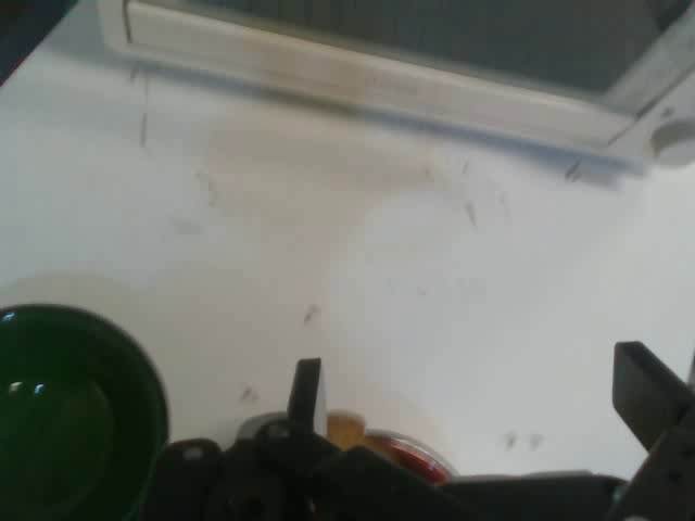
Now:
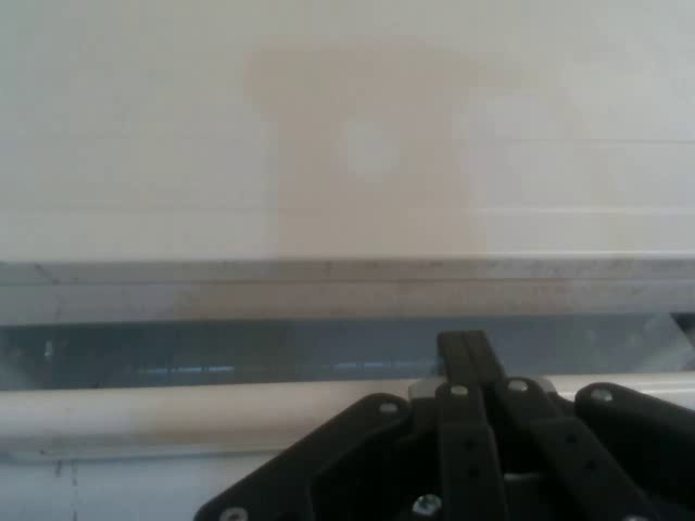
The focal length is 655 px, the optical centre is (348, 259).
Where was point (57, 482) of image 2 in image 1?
[128, 89]
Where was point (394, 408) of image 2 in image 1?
on the gripper
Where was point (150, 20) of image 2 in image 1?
out of view
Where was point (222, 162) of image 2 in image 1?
out of view
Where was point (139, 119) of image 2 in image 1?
out of view
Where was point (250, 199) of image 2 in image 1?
out of view
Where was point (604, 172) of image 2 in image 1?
out of view
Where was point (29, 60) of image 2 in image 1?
out of view
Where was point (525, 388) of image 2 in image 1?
on the gripper
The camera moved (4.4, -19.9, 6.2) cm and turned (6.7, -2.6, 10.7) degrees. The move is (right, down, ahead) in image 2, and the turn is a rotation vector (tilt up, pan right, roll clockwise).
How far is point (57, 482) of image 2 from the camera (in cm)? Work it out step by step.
Match in image 1: (128, 89)
Lens distortion: small
With the camera's turn undone = (128, 89) rotated by (-6.7, 2.6, -10.7) degrees = (145, 209)
Shift in y = 209 - 482 = -273 px
Pixels from centre = 209 - 259 = -50 px
Depth = (focal length * move down - pixels from centre * move ahead) / shift = (655 * (-19.9) - (-50) * 6.2) / (-273) = (-13034.5 - (-310)) / (-273) = -12724.5 / (-273) = 46.6 cm
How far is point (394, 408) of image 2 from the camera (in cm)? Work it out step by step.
Match in image 1: it moves with the camera, so can't triangulate
Depth by eye ≈ 13.3 cm
